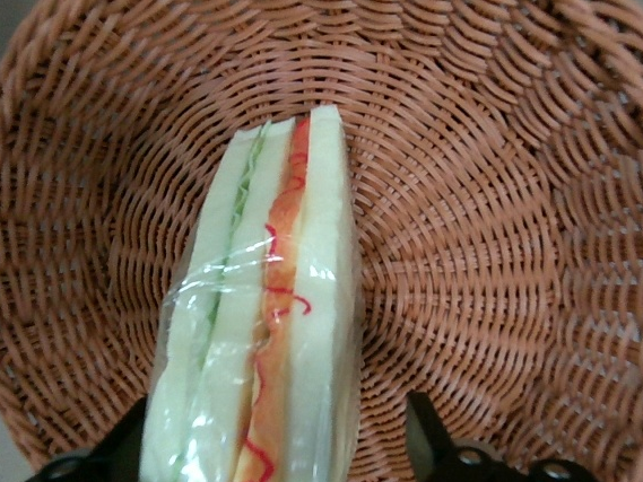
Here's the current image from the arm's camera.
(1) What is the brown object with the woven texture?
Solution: A wicker basket
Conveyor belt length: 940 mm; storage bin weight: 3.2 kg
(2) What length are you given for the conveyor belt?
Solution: 940 mm
(3) Depth-wise, which is further back, the sandwich @ (259,343) or the woven basket @ (519,208)? Reply in plain English.
Solution: The woven basket is deeper.
(4) Depth of the spot at (403,182) from the viewer? Round it. Reply in plain English.
Solution: That's 20 cm.
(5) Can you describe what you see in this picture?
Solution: A sandwich in clear plastic wrapping sits in a brown woven basket, with the two black fingers of my gripper visible at the bottom edge.
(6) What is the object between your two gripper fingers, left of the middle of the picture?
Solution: A wrapped sandwich
